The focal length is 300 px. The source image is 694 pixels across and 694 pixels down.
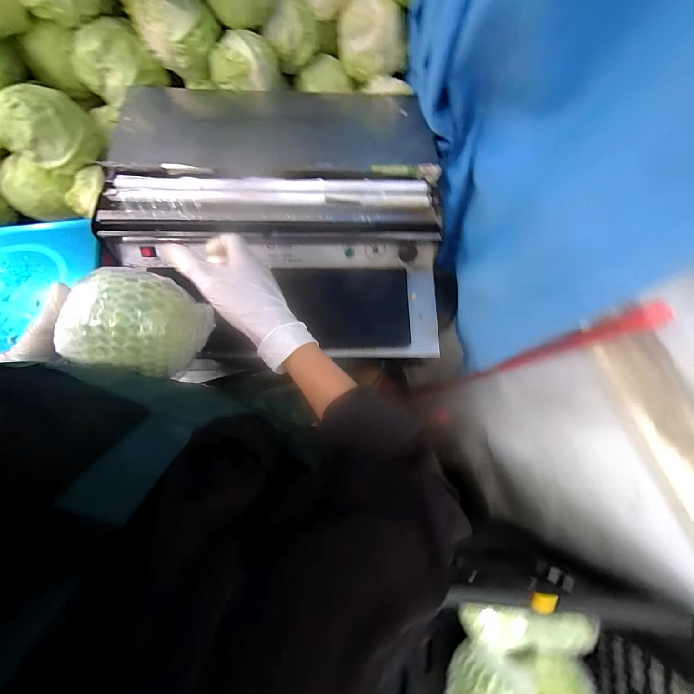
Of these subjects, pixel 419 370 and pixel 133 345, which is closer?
pixel 133 345

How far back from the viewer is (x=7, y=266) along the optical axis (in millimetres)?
429

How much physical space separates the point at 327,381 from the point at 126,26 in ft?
2.145

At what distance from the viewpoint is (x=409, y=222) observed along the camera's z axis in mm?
422

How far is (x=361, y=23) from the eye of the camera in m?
0.497

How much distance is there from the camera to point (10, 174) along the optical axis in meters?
0.475

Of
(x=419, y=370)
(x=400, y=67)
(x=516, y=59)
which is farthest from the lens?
(x=419, y=370)

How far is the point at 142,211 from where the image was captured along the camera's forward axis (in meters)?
0.413

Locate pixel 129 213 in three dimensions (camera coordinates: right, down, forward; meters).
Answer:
(-0.300, -0.184, 0.408)

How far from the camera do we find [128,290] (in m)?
0.268

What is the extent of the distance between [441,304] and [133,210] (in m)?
0.531

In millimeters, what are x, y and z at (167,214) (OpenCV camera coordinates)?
(-251, -185, 413)

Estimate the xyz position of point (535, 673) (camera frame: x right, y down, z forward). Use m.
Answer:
(0.261, 0.453, 0.409)

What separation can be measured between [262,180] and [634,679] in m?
0.829

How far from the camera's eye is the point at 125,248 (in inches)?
17.12

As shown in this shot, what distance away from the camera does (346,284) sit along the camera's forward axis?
470 millimetres

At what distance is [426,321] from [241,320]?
294 mm

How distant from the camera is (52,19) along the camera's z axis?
44.8 cm

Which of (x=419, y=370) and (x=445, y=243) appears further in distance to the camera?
(x=419, y=370)

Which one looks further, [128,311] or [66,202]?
[66,202]

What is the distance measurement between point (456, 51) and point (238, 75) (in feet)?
1.102

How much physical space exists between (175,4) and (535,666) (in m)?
1.070

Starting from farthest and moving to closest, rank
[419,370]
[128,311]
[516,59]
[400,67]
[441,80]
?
[419,370], [400,67], [441,80], [516,59], [128,311]
